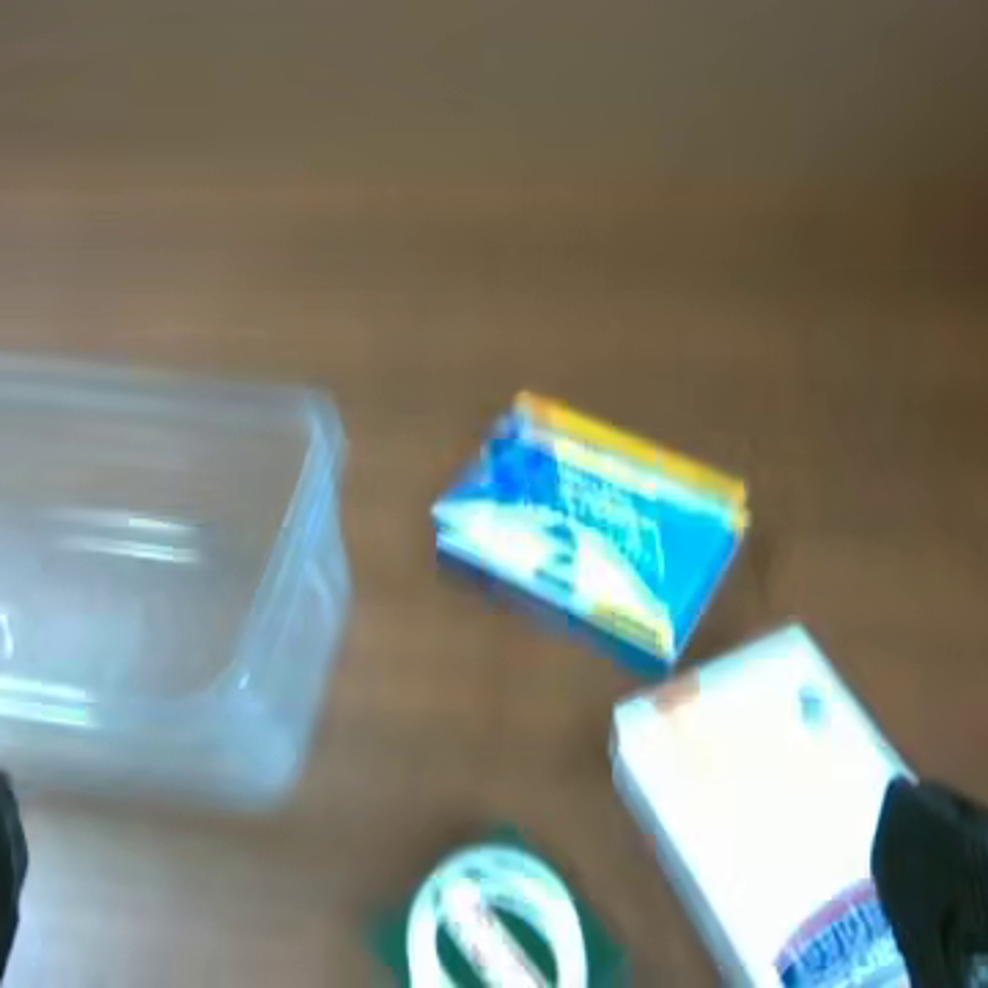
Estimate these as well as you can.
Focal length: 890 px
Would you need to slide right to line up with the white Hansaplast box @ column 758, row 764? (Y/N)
Y
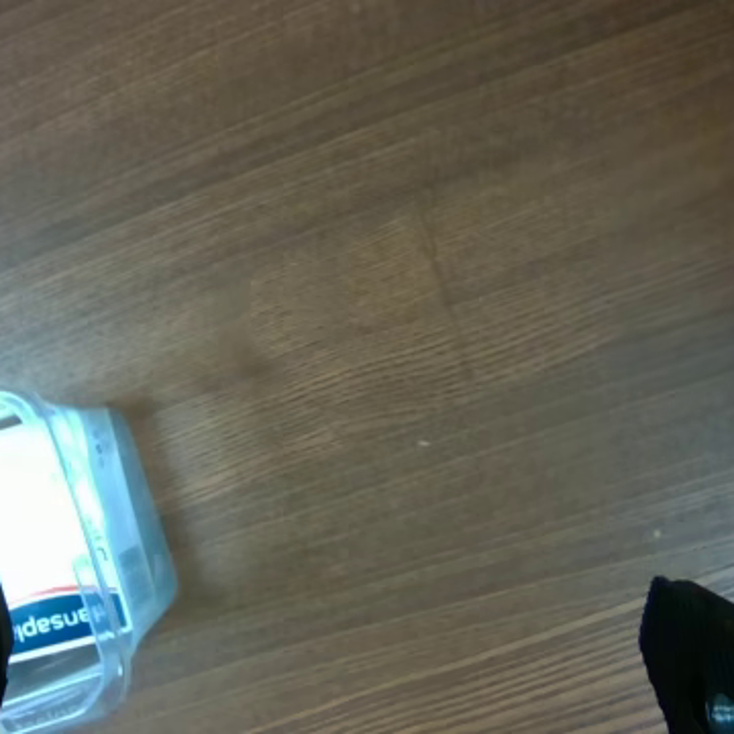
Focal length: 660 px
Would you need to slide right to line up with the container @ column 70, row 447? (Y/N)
N
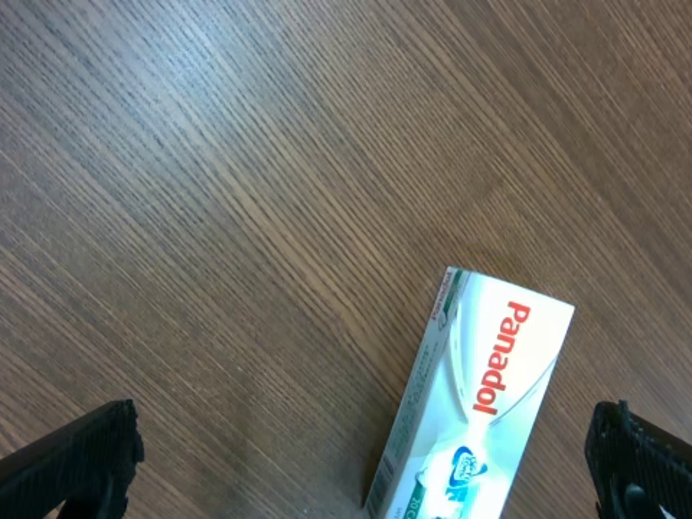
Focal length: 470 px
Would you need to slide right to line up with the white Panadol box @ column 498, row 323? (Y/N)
Y
